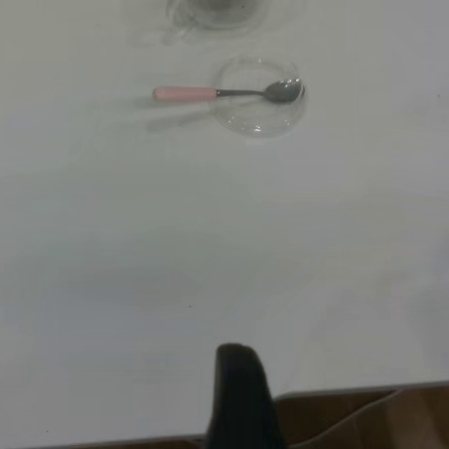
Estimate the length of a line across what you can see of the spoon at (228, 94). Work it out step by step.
Real size ≈ 13.9 cm
Opposite edges: (154, 99), (302, 90)
Size in pixels = √((302 − 154)² + (99 − 90)²) = 148 px
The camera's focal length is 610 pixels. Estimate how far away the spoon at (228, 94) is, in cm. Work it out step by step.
Depth = focal length × real size / size in pixels = 610 × 13.9 / 148 = 57.3 cm
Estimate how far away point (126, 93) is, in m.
0.585
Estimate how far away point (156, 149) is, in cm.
55.7
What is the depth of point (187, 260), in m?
0.510
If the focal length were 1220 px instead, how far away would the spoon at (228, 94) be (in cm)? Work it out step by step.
Depth = focal length × real size / size in pixels = 1220 × 13.9 / 148 = 114.6 cm
